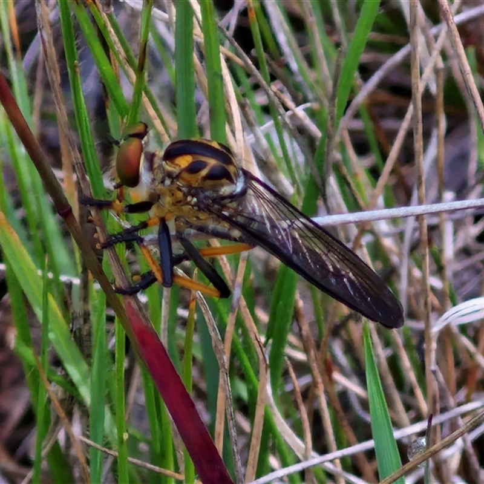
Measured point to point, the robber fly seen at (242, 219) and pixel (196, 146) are 6 millimetres apart.
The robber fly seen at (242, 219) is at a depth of 65 millimetres.
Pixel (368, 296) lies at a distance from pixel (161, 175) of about 16 millimetres.
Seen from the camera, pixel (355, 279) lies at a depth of 61 millimetres.
